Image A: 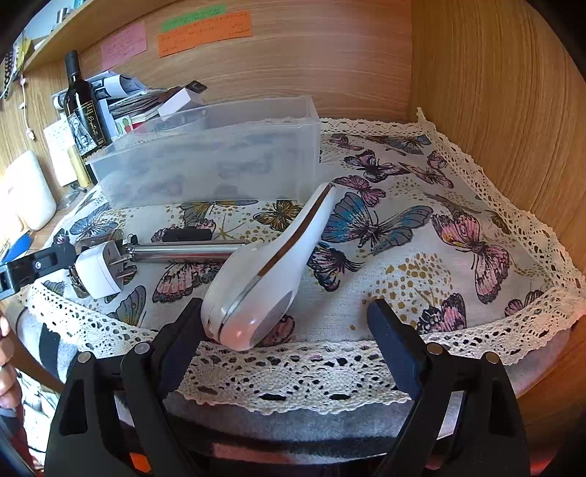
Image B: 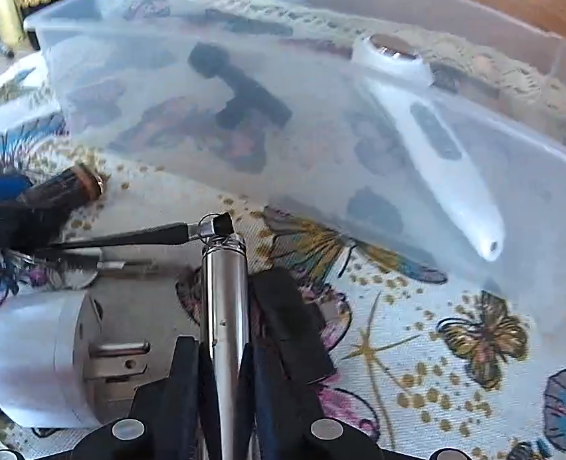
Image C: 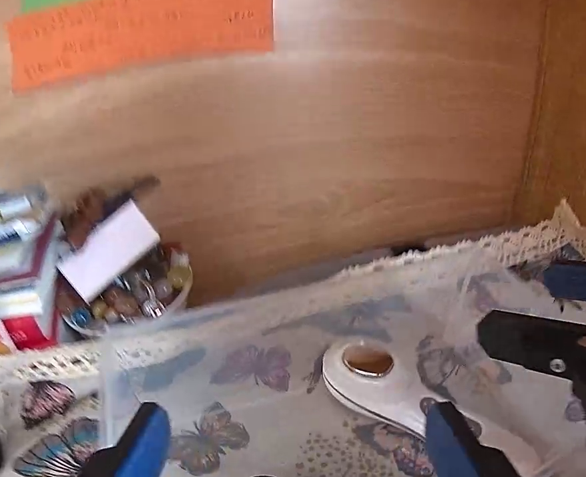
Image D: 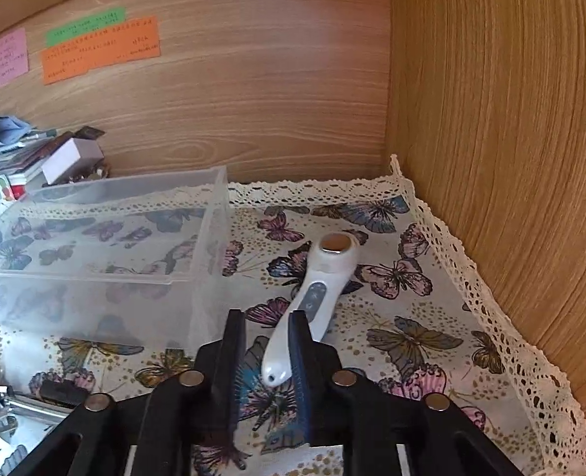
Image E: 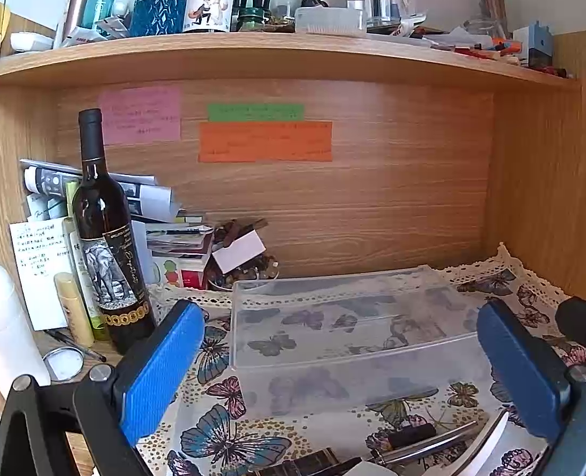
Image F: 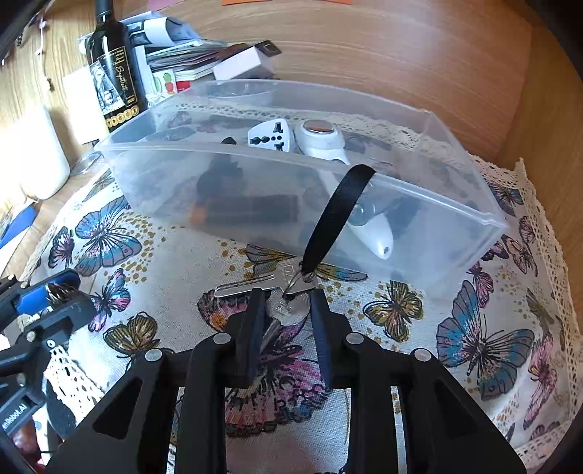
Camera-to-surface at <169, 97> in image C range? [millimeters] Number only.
300
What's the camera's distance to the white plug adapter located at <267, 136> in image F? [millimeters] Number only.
176
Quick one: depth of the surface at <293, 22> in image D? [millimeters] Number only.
326
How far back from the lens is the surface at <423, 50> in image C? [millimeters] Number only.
350
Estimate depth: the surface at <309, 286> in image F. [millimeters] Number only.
119
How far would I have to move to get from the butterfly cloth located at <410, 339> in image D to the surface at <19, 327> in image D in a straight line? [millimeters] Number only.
324
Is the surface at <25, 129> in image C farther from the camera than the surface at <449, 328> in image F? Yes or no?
yes
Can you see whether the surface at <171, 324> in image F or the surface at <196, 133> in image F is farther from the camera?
surface at <196, 133> in image F
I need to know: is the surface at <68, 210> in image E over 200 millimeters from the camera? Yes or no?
yes
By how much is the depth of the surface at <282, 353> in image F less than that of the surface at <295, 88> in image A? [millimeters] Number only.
263
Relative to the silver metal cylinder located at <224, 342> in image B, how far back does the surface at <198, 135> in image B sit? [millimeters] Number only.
49
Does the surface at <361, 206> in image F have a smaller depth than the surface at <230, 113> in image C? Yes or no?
yes
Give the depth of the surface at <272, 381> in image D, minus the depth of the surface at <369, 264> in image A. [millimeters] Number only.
41
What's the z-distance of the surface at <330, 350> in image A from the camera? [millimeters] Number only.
99
